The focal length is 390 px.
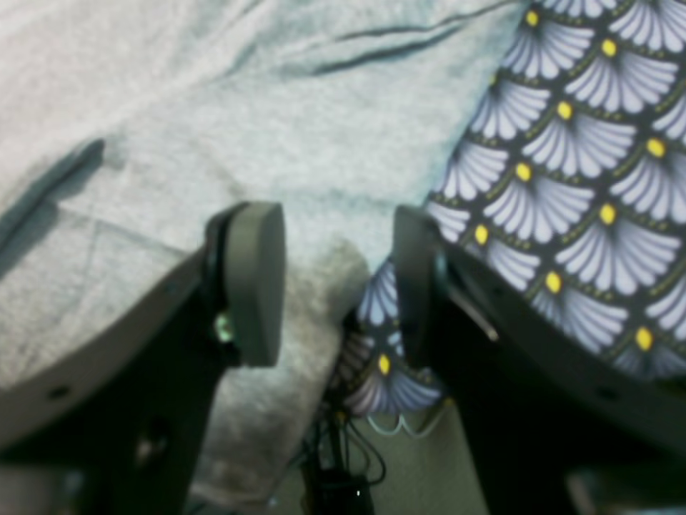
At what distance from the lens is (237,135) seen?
16.3 centimetres

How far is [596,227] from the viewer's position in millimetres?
126

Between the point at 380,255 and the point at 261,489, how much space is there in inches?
3.77

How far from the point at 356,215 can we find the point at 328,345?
47 millimetres

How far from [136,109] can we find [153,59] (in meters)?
0.028

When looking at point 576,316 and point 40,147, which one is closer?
point 576,316

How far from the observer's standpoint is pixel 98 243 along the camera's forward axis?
0.560ft

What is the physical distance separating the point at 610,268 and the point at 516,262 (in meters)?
0.027

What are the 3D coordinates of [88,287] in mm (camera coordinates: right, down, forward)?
(-111, 13, 168)

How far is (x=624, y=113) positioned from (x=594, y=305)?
0.066 m

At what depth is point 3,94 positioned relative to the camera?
0.208 meters

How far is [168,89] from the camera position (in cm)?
17.6

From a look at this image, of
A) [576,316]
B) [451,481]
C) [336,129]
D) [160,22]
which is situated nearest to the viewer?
[576,316]

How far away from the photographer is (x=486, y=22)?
0.485 feet

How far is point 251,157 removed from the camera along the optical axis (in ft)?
0.520

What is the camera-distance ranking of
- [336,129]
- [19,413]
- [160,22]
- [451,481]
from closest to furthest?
[19,413] < [336,129] < [160,22] < [451,481]

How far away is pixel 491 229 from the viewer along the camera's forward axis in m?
0.134

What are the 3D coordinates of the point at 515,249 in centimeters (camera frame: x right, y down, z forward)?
(5.7, -0.3, 13.1)

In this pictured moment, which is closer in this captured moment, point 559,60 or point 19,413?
point 19,413

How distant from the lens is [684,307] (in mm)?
116

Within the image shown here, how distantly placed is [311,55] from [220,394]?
138mm

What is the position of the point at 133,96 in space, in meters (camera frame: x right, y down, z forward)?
(-0.098, -0.076, 0.181)

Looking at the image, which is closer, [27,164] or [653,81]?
[653,81]
